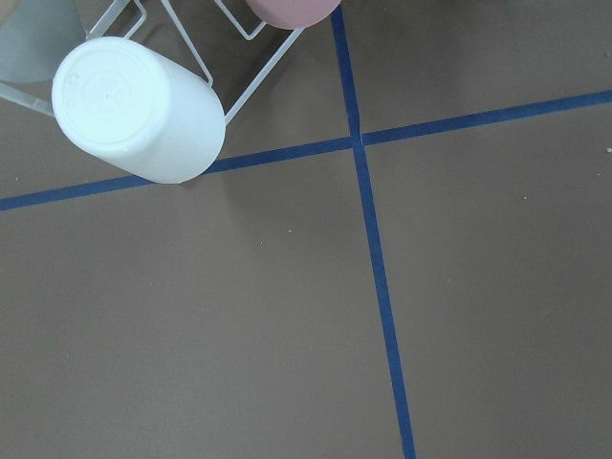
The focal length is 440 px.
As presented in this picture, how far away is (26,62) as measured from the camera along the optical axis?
0.26 m

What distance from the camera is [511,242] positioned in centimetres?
36.1

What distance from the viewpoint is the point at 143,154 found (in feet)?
0.72

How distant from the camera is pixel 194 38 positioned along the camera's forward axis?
1.187ft

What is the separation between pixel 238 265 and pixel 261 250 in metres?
0.02

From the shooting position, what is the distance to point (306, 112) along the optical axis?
1.189 ft

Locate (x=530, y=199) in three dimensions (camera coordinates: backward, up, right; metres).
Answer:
(-0.358, 0.026, 0.180)

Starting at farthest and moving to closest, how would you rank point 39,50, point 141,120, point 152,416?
point 152,416 > point 39,50 > point 141,120

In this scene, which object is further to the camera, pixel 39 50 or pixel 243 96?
pixel 243 96

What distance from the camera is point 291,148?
0.36 meters

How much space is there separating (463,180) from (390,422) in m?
0.21

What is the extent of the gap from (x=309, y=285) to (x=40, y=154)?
0.25 meters

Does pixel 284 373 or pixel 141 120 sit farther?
pixel 284 373

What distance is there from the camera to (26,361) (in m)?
0.38

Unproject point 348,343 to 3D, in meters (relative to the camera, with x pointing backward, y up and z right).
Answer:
(-0.371, -0.093, 0.035)

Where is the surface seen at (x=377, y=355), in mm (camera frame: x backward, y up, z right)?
(-371, -103, 59)

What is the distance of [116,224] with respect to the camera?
37.4 centimetres

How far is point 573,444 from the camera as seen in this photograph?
36.8 cm

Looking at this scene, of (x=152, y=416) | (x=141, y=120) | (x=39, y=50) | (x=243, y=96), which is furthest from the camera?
(x=152, y=416)

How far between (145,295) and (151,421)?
0.11m

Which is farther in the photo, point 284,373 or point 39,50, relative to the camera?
point 284,373

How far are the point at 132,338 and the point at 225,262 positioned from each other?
0.10 metres

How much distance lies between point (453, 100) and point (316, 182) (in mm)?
128
